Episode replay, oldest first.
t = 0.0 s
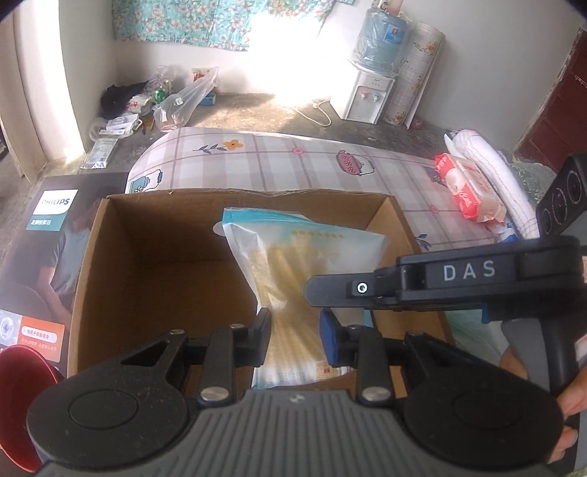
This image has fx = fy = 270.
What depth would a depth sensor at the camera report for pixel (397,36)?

Roughly 111.5 centimetres from the viewpoint.

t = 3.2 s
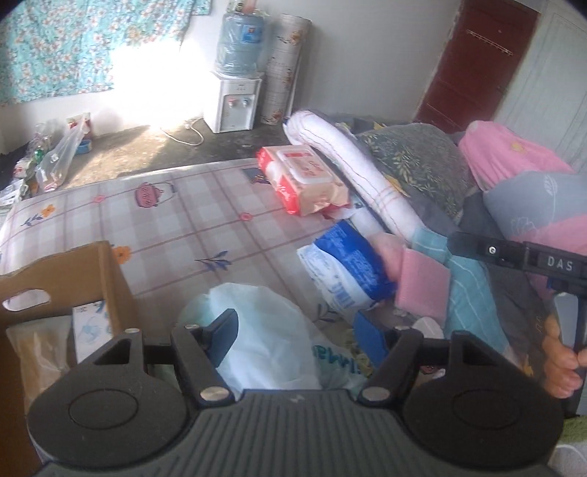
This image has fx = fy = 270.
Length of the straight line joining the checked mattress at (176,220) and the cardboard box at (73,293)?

They're about 21.3 centimetres apart.

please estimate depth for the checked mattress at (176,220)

41.1 centimetres from the camera.

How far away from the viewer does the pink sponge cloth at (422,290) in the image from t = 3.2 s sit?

It's about 32.4 centimetres away.

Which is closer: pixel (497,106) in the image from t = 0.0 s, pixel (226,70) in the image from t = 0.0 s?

Pixel (226,70) in the image from t = 0.0 s, I think.

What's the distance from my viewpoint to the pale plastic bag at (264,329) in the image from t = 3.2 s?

Close to 21.2 centimetres.

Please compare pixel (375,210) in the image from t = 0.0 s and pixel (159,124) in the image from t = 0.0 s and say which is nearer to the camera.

Pixel (375,210) in the image from t = 0.0 s, by the look of it.

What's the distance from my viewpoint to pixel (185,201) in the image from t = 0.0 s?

Close to 23.0 centimetres.

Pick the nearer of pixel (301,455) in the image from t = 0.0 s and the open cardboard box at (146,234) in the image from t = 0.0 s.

I'd say pixel (301,455) in the image from t = 0.0 s.

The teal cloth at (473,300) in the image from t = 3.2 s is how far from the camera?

35.1 centimetres, roughly.

